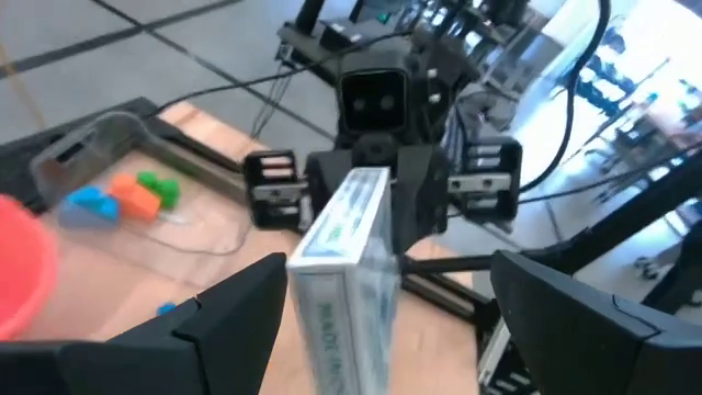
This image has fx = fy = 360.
The spot at pixel (498, 184) — depth? Reply in plain English.

I'd estimate 232 millimeters.

Depth to the spot at pixel (15, 234), please. Reply in plain English.

Depth: 339 millimeters.

Report the depth value at the spot at pixel (125, 57). Reply in plain English.

Somewhere near 2028 millimeters.

